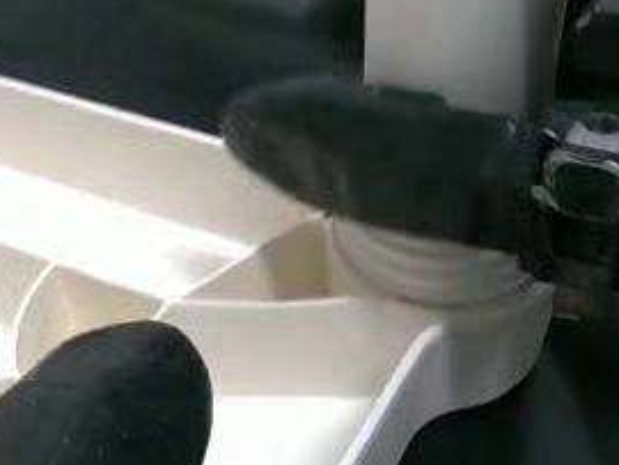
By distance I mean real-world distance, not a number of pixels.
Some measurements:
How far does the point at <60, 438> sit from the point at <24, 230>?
~7.1 inches
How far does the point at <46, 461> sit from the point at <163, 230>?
~6.8 inches
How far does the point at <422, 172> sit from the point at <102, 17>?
~9.1 inches
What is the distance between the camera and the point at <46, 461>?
~2.7 inches
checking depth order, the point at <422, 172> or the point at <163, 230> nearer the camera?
the point at <422, 172>
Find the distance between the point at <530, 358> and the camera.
~8.3 inches
